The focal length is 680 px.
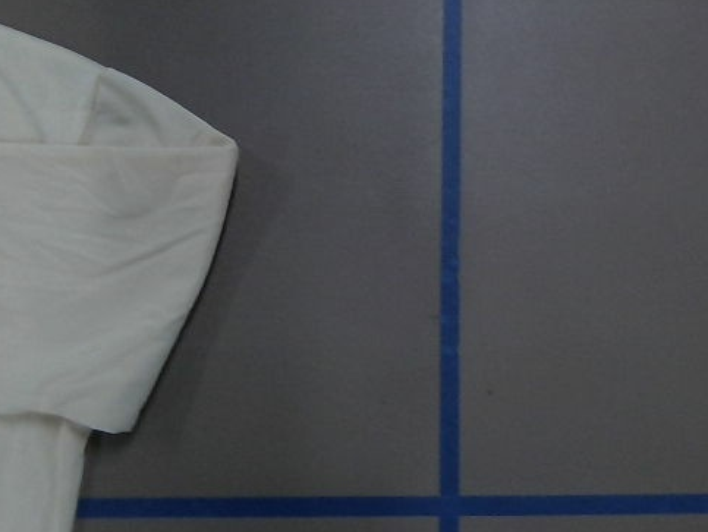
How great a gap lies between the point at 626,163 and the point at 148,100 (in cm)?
25.7

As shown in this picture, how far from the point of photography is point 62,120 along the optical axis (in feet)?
1.213

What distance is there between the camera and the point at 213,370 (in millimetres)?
348

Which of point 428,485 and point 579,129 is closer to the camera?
point 428,485

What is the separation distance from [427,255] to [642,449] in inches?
5.80

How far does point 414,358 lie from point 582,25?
0.203m

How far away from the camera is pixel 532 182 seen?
357 millimetres

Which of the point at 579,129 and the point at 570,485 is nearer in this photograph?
the point at 570,485

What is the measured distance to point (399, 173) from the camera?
36.0 centimetres

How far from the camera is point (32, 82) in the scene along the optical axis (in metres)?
0.373

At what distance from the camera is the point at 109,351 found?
0.342 m

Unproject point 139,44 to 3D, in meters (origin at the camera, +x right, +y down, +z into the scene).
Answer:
(-0.115, -0.119, 0.375)

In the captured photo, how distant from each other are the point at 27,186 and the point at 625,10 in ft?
1.095

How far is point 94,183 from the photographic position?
14.25 inches

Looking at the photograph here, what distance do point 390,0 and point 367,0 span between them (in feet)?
0.042

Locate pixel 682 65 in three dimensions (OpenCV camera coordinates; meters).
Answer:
(0.178, -0.109, 0.363)

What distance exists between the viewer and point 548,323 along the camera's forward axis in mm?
346

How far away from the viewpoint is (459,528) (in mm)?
333

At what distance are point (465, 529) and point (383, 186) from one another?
0.591 ft

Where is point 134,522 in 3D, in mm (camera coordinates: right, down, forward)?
(-109, 128, 339)
